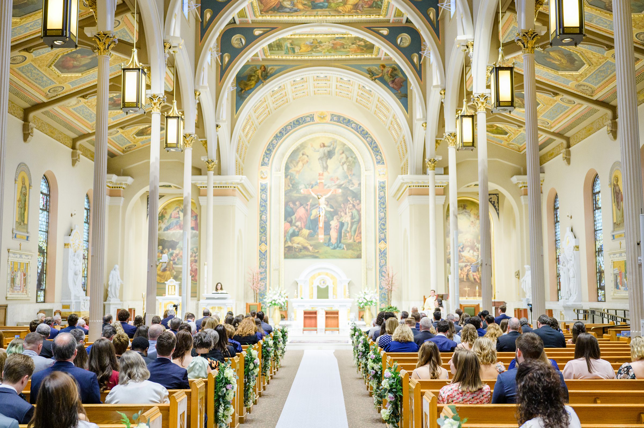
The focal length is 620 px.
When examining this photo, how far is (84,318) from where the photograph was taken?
19516 mm

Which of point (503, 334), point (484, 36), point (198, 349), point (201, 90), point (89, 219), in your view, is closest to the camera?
point (198, 349)

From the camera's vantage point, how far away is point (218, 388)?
21.2 ft

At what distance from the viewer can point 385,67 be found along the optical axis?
25.2 m

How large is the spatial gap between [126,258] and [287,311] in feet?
24.1

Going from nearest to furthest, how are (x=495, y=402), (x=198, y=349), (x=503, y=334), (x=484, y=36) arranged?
(x=495, y=402)
(x=198, y=349)
(x=503, y=334)
(x=484, y=36)

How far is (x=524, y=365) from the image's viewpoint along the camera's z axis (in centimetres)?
355

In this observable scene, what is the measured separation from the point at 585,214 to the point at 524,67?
10984 millimetres

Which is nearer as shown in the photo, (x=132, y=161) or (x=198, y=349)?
(x=198, y=349)

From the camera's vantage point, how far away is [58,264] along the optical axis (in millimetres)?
20578

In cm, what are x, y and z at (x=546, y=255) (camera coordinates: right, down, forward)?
(876, 161, 2441)

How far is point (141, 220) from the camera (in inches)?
1096

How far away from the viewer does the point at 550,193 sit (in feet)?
79.0

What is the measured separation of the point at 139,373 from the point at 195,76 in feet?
50.2

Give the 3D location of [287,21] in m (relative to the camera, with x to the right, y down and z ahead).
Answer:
(-1.23, -6.86, 22.25)

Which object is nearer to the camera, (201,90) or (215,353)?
(215,353)

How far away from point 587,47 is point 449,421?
50.0ft

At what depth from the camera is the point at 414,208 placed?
25.0 metres

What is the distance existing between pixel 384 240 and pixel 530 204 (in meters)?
17.6

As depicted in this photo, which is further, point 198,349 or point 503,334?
point 503,334

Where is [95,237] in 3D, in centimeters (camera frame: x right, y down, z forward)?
(-389, 41, 1072)

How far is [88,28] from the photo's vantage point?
39.4 feet

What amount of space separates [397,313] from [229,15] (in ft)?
44.4
